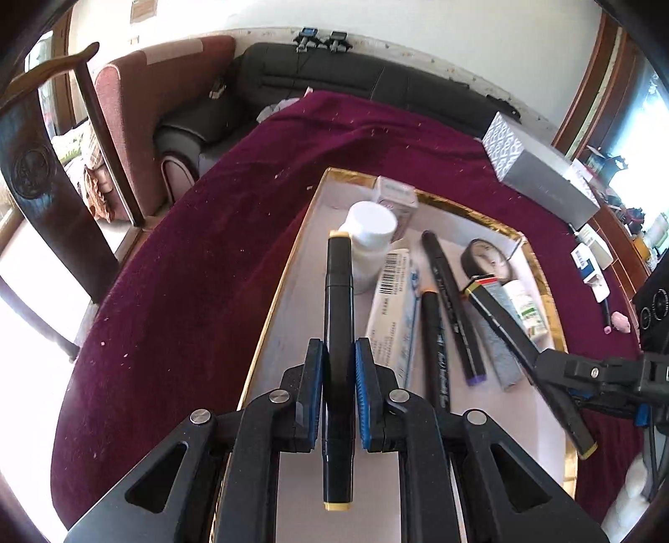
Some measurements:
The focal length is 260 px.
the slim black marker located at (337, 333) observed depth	4.3 inches.
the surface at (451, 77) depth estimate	42.4 inches.
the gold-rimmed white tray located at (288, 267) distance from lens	5.4 inches.
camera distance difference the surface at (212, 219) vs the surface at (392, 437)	5.2 inches.
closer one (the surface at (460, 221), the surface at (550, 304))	The surface at (550, 304).
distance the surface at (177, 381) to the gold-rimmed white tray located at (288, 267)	3.7 inches.
